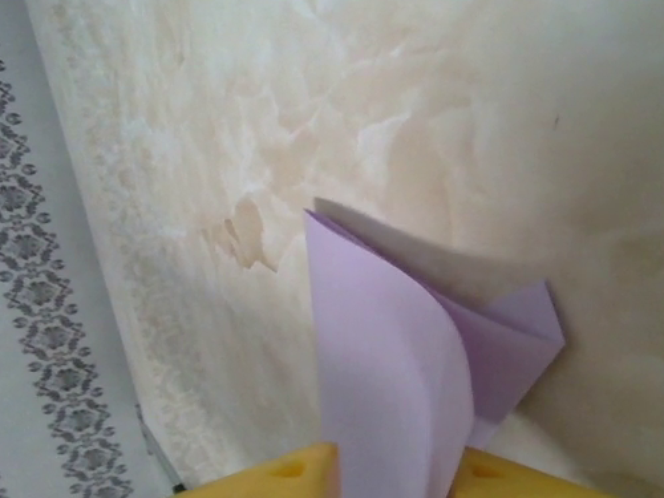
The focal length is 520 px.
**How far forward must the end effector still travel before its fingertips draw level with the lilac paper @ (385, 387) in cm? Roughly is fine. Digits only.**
4

